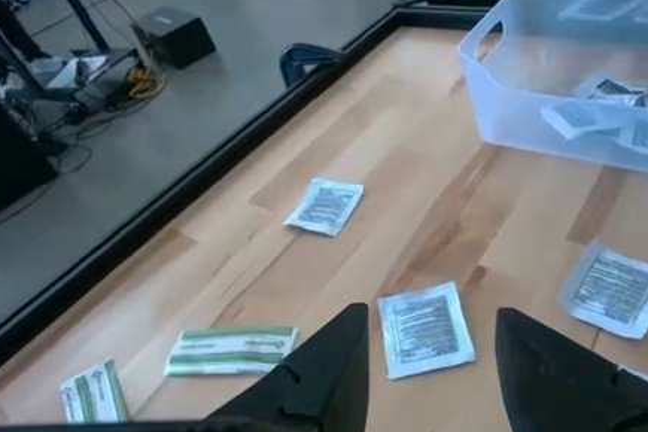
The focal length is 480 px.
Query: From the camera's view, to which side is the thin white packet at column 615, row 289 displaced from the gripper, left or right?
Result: right
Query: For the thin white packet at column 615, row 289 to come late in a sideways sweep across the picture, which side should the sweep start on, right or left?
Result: left
